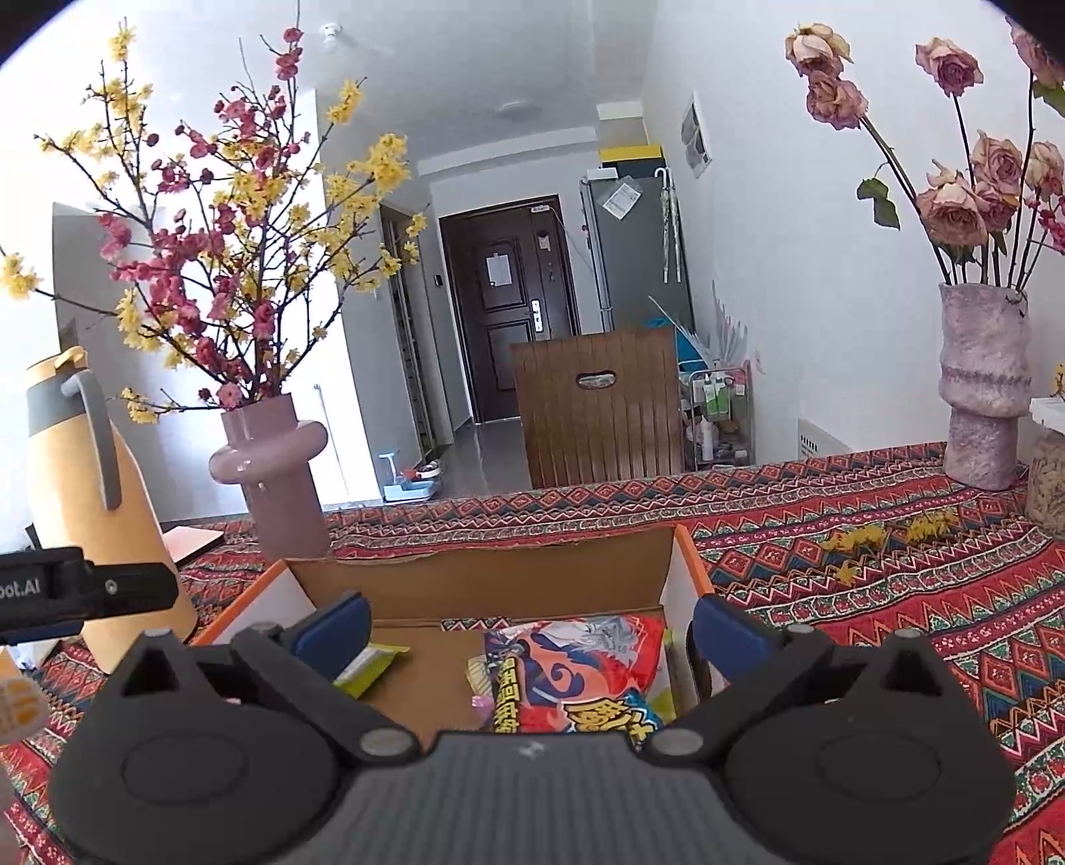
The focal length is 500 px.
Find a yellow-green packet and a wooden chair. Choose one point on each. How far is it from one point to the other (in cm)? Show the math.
Yellow-green packet: pixel (373, 663), depth ≈ 31.2 cm
Wooden chair: pixel (600, 406), depth ≈ 113.7 cm
Offset in the image plane ≈ 39.7 cm
Depth offset = 113.7 - 31.2 = 82.5 cm
Straight-line distance = sqrt(offset in the image plane^2 + depth offset^2) = sqrt(39.7^2 + 82.5^2) = 91.6 cm
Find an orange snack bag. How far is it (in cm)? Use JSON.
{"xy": [580, 673], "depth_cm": 20.2}
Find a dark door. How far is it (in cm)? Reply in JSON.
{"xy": [513, 313], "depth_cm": 461.2}
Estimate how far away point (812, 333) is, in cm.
118.6
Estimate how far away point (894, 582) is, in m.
0.305
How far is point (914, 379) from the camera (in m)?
0.732
